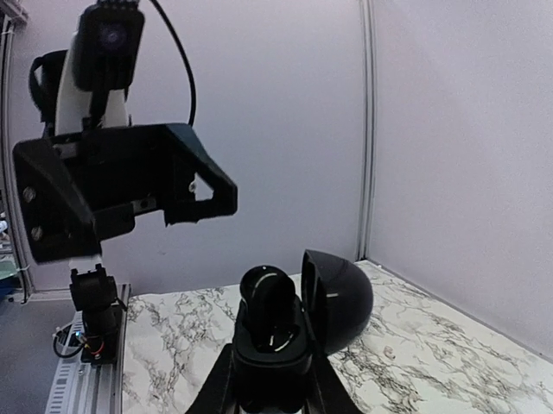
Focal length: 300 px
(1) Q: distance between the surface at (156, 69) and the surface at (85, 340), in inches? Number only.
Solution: 24.2
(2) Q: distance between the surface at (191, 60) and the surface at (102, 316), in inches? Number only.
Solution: 24.2
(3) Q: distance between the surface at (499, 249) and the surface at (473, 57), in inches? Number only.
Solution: 17.1
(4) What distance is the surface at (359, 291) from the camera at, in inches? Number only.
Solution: 3.0
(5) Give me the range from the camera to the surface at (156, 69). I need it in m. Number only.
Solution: 0.633
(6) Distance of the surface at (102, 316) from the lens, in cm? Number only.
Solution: 47.5
